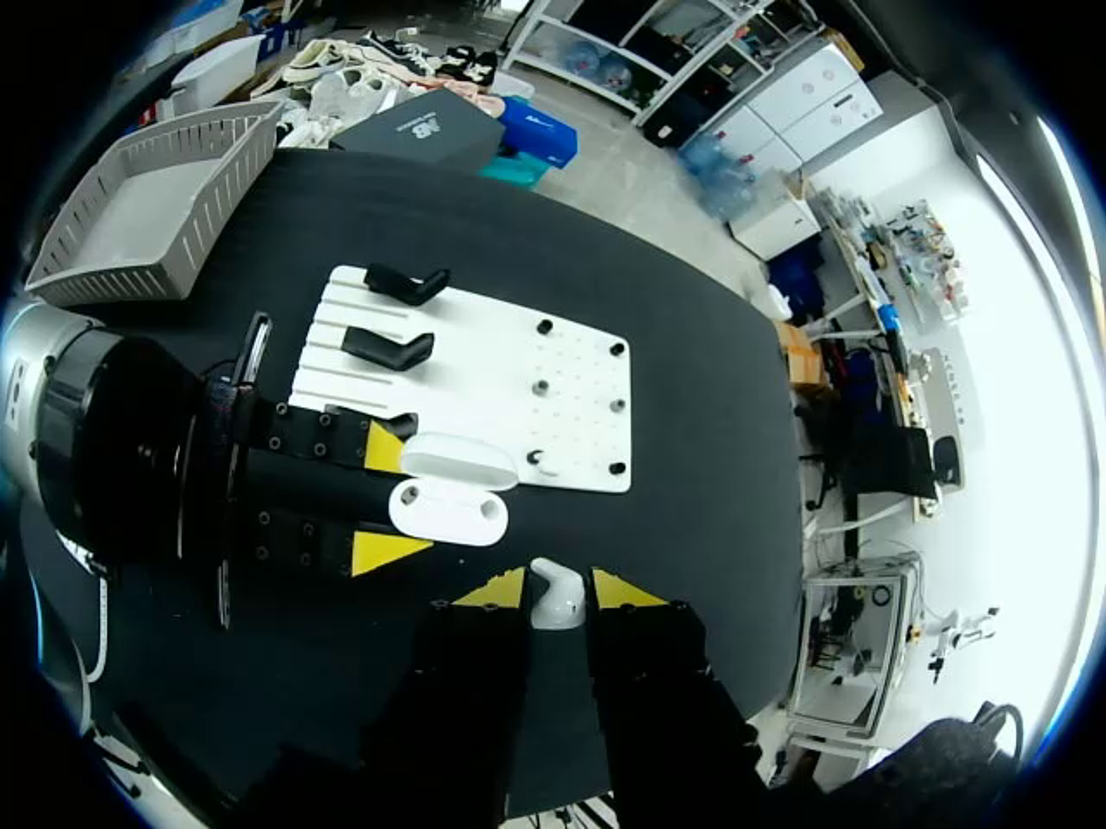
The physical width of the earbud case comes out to 0.041 m.
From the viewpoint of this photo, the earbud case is 0.140 m away.
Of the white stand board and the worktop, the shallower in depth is the white stand board.
